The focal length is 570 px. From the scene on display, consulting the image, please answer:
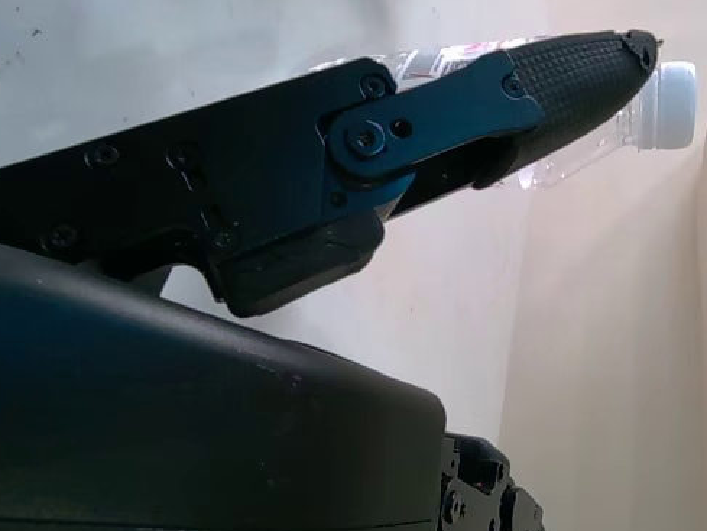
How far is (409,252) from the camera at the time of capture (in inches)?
14.94

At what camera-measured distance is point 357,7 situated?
0.295 metres

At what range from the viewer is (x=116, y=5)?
0.170 metres

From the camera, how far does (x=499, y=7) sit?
0.555 metres

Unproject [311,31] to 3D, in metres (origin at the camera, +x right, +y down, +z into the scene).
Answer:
(-0.019, -0.107, 0.258)

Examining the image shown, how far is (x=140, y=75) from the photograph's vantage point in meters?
0.178

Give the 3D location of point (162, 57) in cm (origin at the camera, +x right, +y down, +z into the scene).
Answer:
(-6.1, -6.7, 18.6)

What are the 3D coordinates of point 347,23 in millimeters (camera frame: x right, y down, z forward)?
(-3, -122, 286)

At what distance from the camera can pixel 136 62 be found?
0.579ft

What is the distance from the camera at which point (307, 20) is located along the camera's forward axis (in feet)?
0.835

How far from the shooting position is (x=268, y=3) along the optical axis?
0.231 meters

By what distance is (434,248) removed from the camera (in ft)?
1.388
